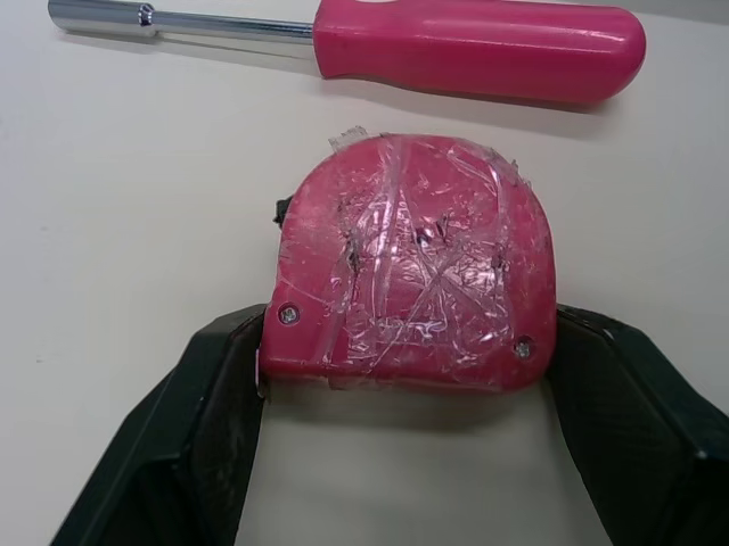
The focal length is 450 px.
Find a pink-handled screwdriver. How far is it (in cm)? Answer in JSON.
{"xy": [525, 50], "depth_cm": 11.2}
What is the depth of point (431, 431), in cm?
9.0
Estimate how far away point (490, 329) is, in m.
0.079
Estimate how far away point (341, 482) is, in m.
0.087
